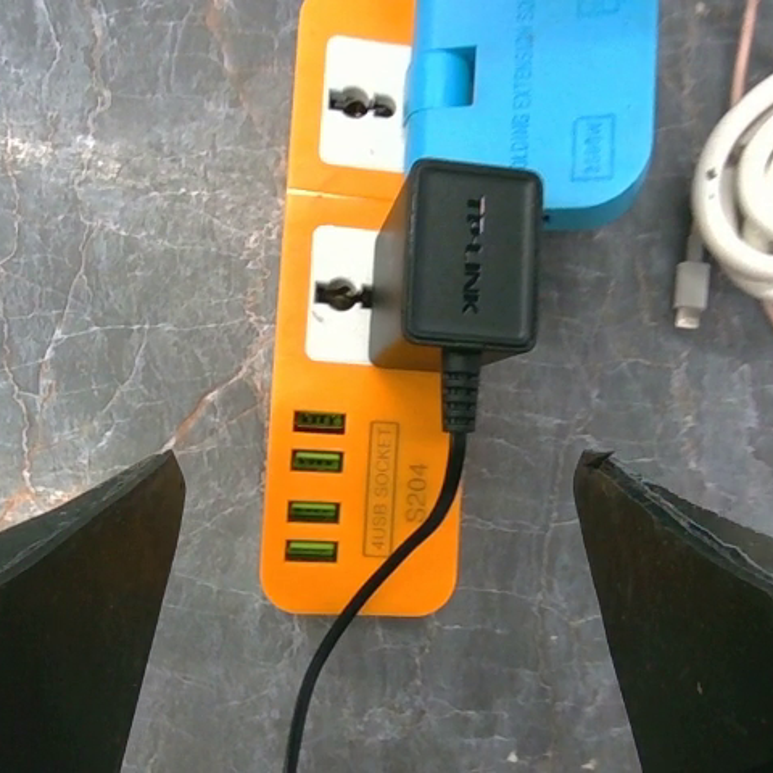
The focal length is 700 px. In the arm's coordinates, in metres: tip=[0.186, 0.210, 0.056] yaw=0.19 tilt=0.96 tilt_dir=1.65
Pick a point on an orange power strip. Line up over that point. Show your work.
Orange power strip: at (356, 438)
Going straight down, the gripper lands at: (365, 462)
Gap right in the image ≈ -0.002 m
Gap up in the image ≈ 0.006 m
Image right, in the arm's axes = (cos(yaw), sin(yaw)) = (cos(0.19), sin(0.19)) = (0.982, 0.189)
Image up, in the arm's axes = (-sin(yaw), cos(yaw)) = (-0.189, 0.982)
Move = gap right · image right + gap up · image up = -0.002 · (0.982, 0.189) + 0.006 · (-0.189, 0.982) = (-0.003, 0.006) m
Goal = tip + move = (0.186, 0.210) + (-0.003, 0.006) = (0.183, 0.216) m
Length of the move = √((-0.003)² + 0.006²) = 0.007 m
Lined up before the move (within 0.02 m)? 0.007 < 0.02, so yes
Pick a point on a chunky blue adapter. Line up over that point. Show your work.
Chunky blue adapter: at (532, 68)
Going straight down, the gripper lands at: (365, 462)
Gap right in the image ≈ 0.034 m
Gap up in the image ≈ 0.089 m
Image right, in the arm's axes = (cos(yaw), sin(yaw)) = (cos(0.19), sin(0.19)) = (0.982, 0.189)
Image up, in the arm's axes = (-sin(yaw), cos(yaw)) = (-0.189, 0.982)
Move = gap right · image right + gap up · image up = 0.034 · (0.982, 0.189) + 0.089 · (-0.189, 0.982) = (0.017, 0.094) m
Goal = tip + move = (0.186, 0.210) + (0.017, 0.094) = (0.203, 0.304) m
Length of the move = √(0.017² + 0.094²) = 0.096 m
Lined up before the move (within 0.02 m)? 0.096 ≥ 0.02, so no
